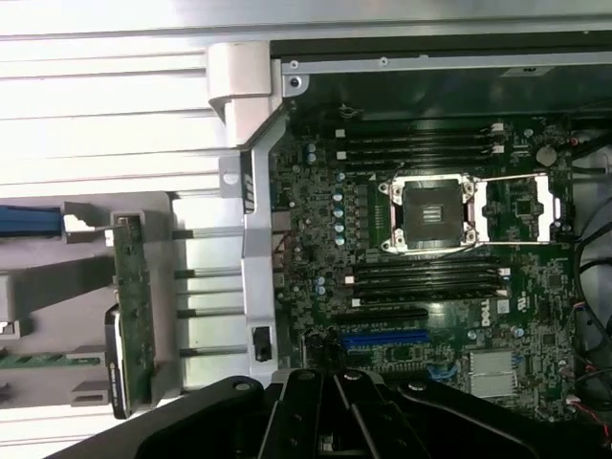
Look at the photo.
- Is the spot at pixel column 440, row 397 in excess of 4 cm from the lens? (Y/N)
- Y.
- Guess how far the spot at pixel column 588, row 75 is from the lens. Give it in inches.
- Approximately 9.6 in.
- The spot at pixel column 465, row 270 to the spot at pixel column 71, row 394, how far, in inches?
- Approximately 15.5 in.
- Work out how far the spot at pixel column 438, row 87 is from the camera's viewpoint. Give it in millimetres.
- Approximately 256 mm.
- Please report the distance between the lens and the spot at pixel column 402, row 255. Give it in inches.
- Approximately 14.2 in.
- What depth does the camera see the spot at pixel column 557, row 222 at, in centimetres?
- Approximately 36.0 cm.
